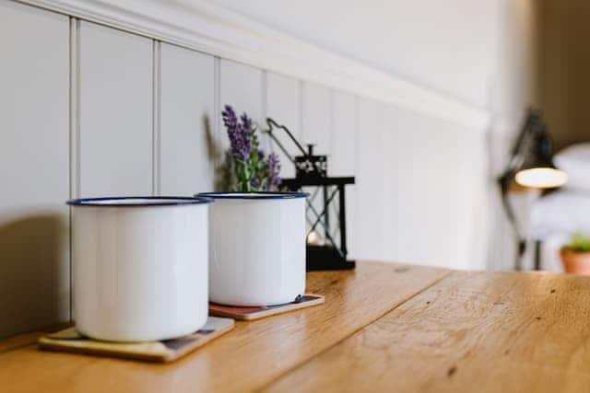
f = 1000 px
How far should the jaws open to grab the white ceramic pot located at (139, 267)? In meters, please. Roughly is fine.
0.09 m
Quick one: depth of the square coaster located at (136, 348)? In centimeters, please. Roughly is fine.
65 cm
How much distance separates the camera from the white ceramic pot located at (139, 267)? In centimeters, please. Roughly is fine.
65 cm
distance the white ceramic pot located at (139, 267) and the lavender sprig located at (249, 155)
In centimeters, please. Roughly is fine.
26 cm
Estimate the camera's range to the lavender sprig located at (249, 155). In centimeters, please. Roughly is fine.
90 cm
